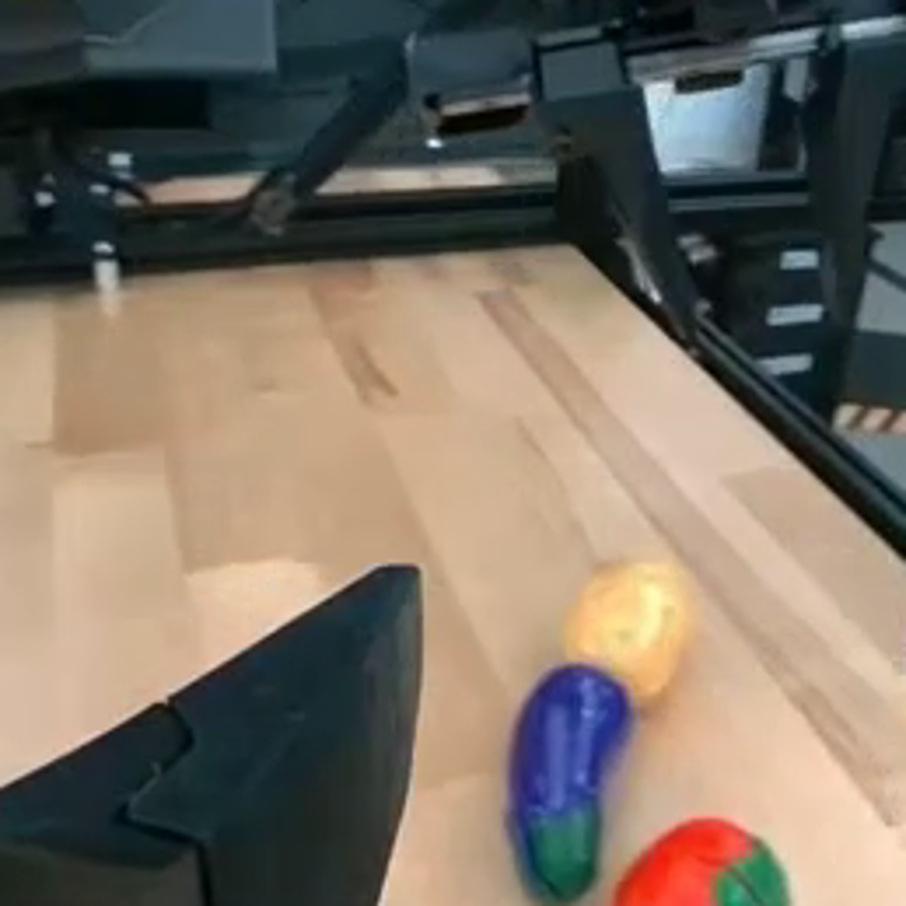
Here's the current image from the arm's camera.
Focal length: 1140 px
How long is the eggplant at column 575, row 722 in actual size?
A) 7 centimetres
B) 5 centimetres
A)
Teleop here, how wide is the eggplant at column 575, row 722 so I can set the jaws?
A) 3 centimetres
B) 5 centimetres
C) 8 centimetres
A)
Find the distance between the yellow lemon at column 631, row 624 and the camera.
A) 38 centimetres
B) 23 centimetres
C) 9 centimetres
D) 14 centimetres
A)
